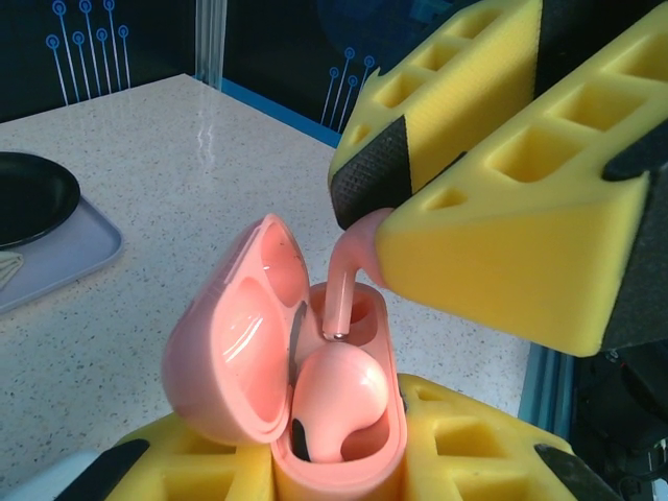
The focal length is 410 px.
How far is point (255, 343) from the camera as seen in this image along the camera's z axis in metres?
0.064

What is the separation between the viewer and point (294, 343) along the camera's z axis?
0.077 meters

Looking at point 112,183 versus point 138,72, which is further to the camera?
point 138,72

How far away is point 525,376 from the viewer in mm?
427

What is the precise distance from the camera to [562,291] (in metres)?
0.061

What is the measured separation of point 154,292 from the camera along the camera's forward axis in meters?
0.390

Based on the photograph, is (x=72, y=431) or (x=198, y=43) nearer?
(x=72, y=431)

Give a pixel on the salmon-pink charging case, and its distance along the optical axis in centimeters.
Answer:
[343,470], 5.5 centimeters

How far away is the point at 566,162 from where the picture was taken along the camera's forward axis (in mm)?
61

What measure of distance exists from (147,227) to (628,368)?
504 mm

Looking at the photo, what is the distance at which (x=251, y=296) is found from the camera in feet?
0.225

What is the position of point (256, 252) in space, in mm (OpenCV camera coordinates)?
(-15, 0, 76)

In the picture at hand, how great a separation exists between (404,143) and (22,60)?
0.628 metres

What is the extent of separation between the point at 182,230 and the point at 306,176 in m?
0.208

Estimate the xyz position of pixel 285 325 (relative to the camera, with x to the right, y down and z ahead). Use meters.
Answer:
(-0.009, 0.014, 0.076)

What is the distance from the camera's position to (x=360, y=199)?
0.298ft

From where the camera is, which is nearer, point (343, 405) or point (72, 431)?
point (343, 405)

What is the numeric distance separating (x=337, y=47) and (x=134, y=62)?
12.97 inches
